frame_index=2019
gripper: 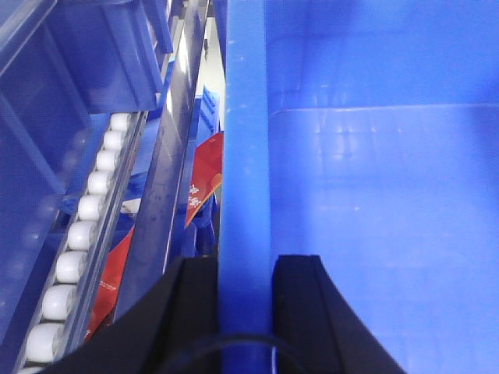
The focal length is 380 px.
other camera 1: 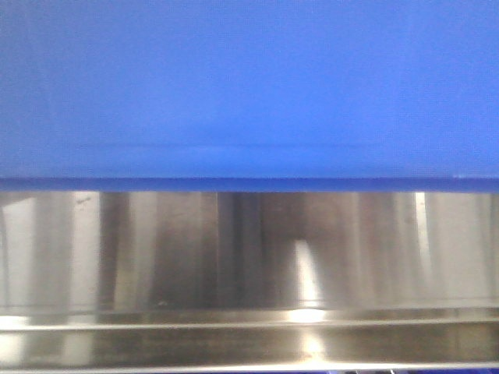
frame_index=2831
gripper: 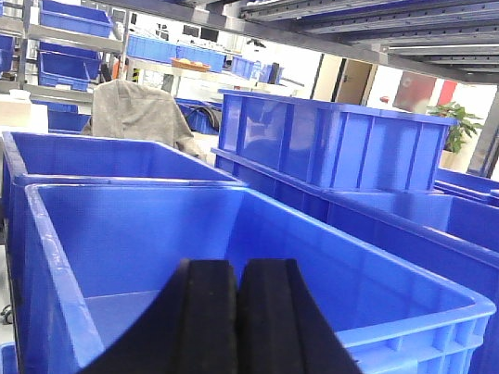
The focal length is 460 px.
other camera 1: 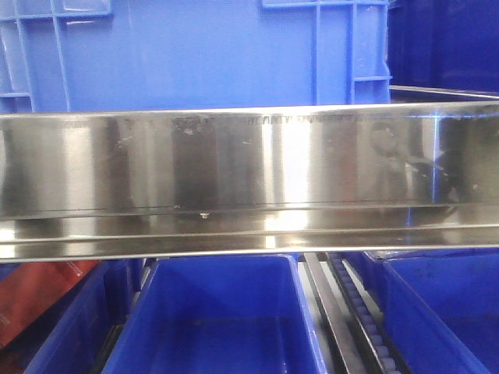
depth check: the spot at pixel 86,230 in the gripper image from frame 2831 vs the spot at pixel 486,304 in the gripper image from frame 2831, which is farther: the spot at pixel 86,230 in the gripper image from frame 2831
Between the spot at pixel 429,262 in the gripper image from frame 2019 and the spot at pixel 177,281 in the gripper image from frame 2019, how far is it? 227 mm
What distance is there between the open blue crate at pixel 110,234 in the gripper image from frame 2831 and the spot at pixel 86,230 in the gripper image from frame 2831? 33 mm
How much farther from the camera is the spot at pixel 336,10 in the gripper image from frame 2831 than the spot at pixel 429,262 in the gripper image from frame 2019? 741 mm
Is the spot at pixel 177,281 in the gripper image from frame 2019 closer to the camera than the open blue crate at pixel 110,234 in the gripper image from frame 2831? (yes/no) yes
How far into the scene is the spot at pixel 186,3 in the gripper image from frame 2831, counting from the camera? 1040 mm
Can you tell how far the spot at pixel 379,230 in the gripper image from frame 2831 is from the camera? 723 mm
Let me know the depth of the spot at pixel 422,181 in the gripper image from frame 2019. 295 mm
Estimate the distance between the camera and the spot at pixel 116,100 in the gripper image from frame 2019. 504 mm
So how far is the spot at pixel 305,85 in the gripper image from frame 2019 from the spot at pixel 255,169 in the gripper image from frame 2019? 182 mm
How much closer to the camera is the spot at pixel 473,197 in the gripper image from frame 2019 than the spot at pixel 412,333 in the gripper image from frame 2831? 62 mm
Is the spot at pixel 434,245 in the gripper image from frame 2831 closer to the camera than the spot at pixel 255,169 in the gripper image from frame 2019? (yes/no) no
